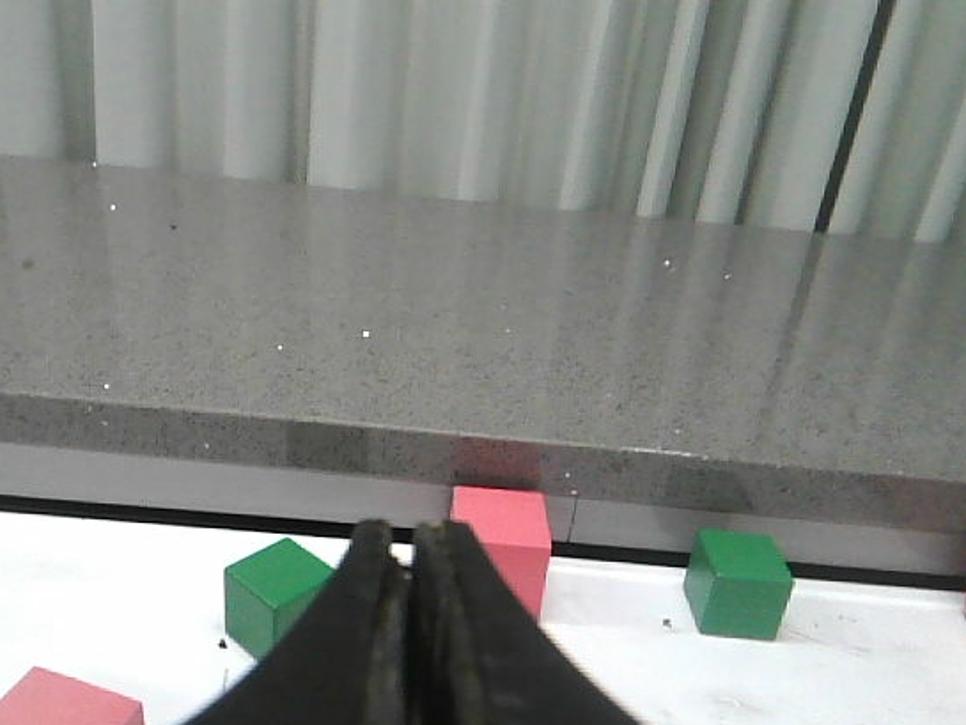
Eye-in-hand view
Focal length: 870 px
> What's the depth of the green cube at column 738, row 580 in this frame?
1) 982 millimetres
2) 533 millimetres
2
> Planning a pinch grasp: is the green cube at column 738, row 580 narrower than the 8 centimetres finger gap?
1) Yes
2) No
1
